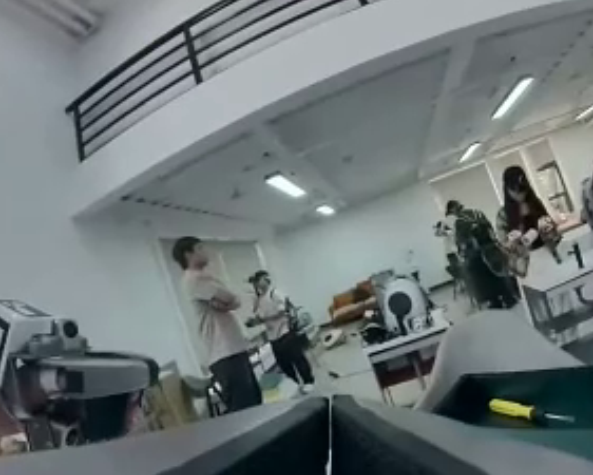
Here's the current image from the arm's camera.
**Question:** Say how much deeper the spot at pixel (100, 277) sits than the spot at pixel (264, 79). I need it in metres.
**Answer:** 0.66

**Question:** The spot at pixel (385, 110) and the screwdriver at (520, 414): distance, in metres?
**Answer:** 3.45

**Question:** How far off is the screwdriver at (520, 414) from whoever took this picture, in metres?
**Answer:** 0.35

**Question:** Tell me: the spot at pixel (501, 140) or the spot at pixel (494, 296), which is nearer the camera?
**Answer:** spot at pixel (494, 296)

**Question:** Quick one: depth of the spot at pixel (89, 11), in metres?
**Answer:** 3.09

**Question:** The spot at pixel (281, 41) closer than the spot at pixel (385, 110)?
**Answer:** Yes

